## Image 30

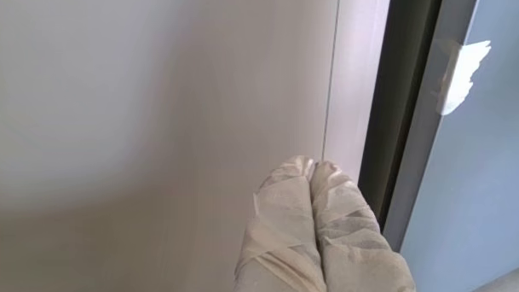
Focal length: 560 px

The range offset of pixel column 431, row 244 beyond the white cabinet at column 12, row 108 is 0.405 meters.
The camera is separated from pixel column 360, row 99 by 0.686 meters.
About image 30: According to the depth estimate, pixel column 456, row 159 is 0.709 meters from the camera.
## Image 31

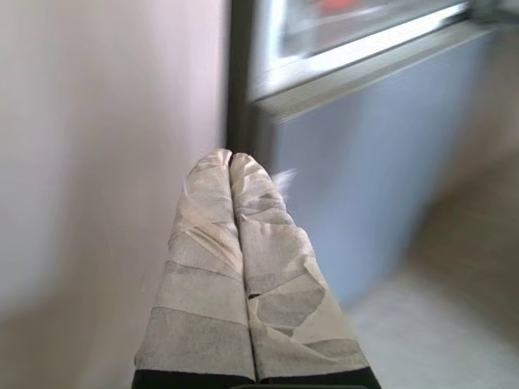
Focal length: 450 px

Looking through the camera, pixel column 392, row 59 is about 0.774 meters away.
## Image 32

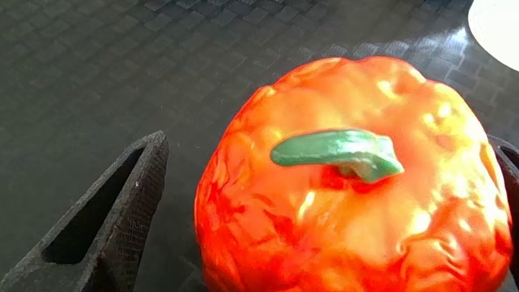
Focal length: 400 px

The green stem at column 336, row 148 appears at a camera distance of 0.066 meters.
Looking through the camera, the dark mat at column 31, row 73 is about 0.168 meters away.
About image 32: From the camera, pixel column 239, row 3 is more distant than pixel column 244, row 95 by 0.033 meters.
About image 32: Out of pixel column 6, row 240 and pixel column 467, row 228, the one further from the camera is pixel column 6, row 240.
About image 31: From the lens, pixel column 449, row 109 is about 0.981 meters away.
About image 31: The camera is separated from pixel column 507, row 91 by 1.412 meters.
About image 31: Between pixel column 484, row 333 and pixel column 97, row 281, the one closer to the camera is pixel column 97, row 281.
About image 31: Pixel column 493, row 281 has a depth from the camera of 1.469 meters.
